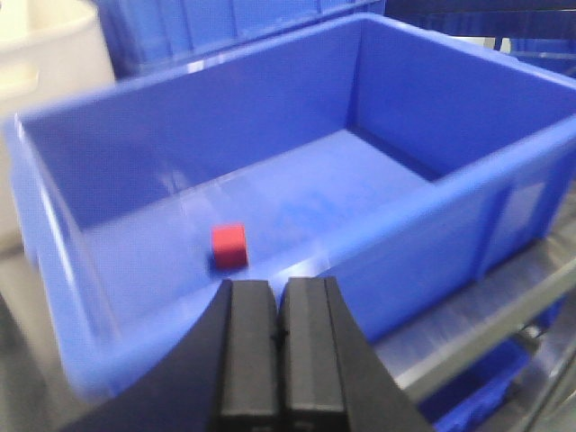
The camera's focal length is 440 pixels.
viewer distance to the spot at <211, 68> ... 20.8in
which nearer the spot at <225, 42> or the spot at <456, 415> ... the spot at <225, 42>
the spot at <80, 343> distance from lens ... 8.8in
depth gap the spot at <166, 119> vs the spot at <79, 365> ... 12.3in
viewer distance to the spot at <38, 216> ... 12.0in
